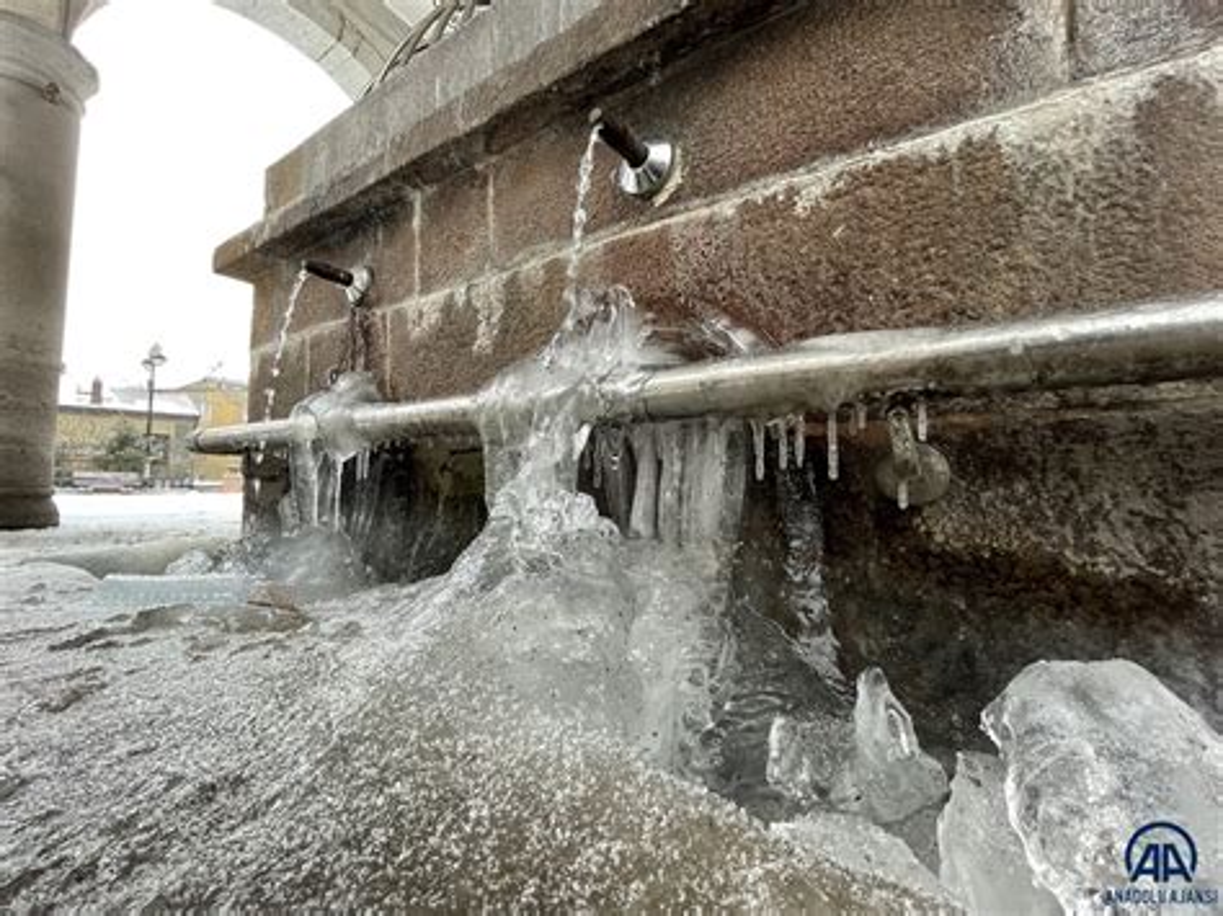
[request] How far does the icicle at pixel (672,481) lie from the point of view of this shot, in mm? A rough figure will do. Answer in JSON.
[reply] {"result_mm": 1291}
[request] Does the surface at (1108,723) lie farther from the camera than the surface at (481,282)? Answer in JSON.
[reply] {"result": false}
[request] Let me know the depth of the surface at (785,375). Measure in mm. A rough figure will do. Answer in JSON.
[reply] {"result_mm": 1007}
[request] Tell me the distance from the viewpoint to the surface at (1159,452). Measure in mm. A rough figure will do. Answer in JSON.
[reply] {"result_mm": 956}
